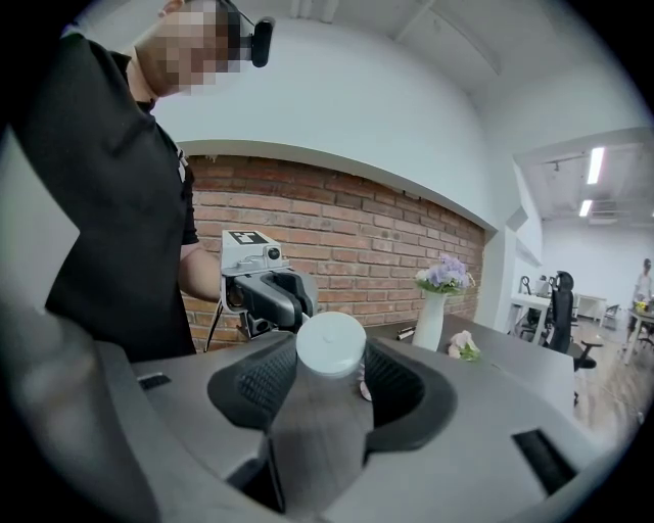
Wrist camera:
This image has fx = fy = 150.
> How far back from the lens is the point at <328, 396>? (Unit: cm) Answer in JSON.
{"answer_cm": 28.9}
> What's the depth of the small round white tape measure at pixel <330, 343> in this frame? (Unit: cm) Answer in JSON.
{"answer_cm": 10.1}
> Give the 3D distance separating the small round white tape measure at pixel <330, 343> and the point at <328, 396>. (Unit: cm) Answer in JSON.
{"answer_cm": 31.7}
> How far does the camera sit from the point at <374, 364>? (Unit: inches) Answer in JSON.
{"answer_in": 3.5}
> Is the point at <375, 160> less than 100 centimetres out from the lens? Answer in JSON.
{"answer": true}
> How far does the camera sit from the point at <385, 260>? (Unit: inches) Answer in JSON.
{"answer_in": 27.8}
